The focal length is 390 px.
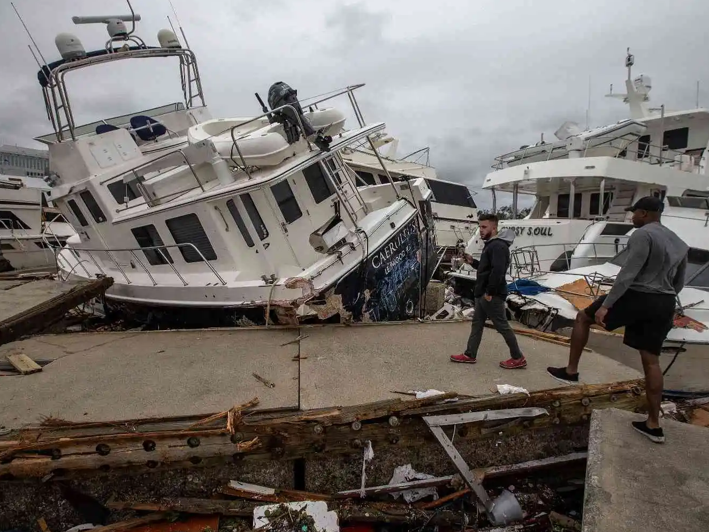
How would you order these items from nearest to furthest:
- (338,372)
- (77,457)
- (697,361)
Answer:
1. (77,457)
2. (338,372)
3. (697,361)

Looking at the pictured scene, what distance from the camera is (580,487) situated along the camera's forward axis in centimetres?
316

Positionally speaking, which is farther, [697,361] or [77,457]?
[697,361]

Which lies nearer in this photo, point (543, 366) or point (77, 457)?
point (77, 457)

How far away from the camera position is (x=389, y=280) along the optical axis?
603 centimetres

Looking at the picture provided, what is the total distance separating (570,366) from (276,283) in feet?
10.9

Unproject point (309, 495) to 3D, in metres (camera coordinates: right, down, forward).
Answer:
(-0.33, 1.70, 2.98)

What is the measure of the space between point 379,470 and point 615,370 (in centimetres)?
245

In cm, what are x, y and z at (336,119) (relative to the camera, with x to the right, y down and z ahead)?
(-26, -232, 627)

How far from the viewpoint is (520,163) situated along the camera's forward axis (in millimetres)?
12969

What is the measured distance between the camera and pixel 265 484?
119 inches

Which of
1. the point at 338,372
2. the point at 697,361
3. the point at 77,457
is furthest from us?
the point at 697,361

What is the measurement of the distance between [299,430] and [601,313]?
7.72 ft

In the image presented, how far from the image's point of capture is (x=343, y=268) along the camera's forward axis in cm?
525

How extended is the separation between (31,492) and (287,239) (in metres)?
3.77

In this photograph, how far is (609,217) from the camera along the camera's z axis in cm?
1060

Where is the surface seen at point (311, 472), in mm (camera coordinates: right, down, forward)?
(-316, 1580, 3067)

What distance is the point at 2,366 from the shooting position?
403 cm

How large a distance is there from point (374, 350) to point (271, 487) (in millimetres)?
1609

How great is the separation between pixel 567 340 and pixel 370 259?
2.71 metres

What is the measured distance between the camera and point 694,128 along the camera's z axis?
1197cm

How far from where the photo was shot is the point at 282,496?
9.74 ft

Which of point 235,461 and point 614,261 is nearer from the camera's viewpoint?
point 235,461
